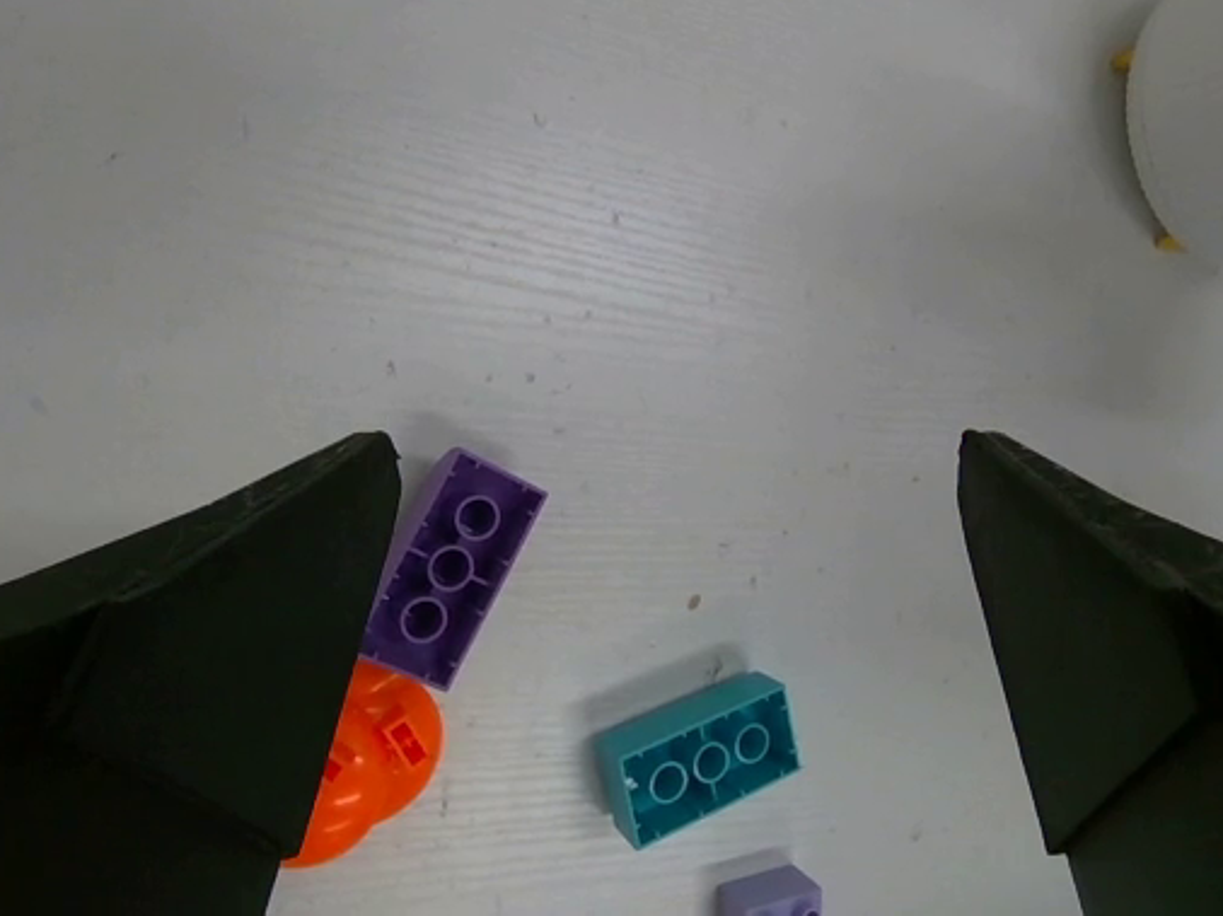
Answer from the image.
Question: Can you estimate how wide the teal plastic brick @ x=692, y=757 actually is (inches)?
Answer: roughly 1.5 in

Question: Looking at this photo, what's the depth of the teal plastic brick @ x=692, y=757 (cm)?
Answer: roughly 30.7 cm

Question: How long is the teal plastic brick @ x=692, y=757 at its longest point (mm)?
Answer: roughly 67 mm

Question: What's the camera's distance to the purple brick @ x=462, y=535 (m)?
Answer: roughly 0.276 m

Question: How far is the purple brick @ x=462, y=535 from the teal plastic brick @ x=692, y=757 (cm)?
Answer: roughly 10.7 cm

